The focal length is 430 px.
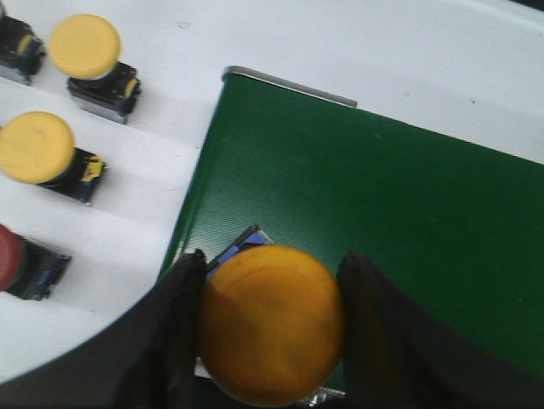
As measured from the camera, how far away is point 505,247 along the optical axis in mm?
247

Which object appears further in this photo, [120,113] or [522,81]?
[522,81]

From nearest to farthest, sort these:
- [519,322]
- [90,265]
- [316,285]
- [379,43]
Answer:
[316,285] → [519,322] → [90,265] → [379,43]

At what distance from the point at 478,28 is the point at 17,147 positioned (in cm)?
35.3

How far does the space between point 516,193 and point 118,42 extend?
0.243m

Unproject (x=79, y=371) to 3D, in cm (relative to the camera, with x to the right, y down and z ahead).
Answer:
(-2.7, 2.3, 6.2)

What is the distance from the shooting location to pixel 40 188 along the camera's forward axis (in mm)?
287

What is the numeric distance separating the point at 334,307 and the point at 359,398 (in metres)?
0.021

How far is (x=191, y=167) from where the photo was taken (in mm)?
302

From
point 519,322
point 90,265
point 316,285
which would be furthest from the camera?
point 90,265

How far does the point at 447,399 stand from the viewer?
5.5 centimetres

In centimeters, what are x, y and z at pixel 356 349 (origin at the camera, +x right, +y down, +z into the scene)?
(1.9, 3.3, 10.1)

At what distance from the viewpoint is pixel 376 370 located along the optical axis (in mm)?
86

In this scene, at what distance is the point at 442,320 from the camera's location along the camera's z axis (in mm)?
234

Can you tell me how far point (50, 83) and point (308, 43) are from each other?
19.1cm

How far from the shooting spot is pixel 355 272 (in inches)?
4.02

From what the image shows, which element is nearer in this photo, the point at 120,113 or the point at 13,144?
the point at 13,144

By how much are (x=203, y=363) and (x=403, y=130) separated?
19.1 centimetres

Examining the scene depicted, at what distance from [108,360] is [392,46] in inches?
13.33

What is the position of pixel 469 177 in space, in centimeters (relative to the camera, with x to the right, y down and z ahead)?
(11.5, -1.6, 25.2)

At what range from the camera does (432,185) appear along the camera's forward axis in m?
0.249

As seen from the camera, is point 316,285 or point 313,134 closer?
point 316,285

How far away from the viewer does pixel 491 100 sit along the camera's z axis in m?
0.345
